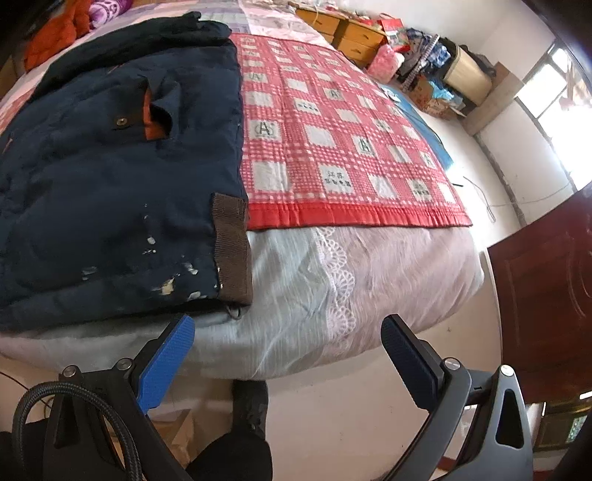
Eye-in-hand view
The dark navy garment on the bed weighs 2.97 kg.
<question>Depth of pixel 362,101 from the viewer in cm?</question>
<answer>38.5 cm</answer>
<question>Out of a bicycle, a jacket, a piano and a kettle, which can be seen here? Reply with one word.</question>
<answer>Jacket</answer>
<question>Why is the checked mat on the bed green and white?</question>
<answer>It isn't green; it's red and white.</answer>
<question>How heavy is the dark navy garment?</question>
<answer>2.97 kg</answer>
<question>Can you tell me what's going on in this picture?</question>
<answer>A gripper with two black arms is held in front of a bed where a dark navy garment lies beside a red checked mat, with a cluttered corner of the room behind.</answer>
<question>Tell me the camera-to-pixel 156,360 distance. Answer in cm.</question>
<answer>6.5 cm</answer>
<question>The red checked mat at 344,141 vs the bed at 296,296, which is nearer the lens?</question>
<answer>The bed</answer>
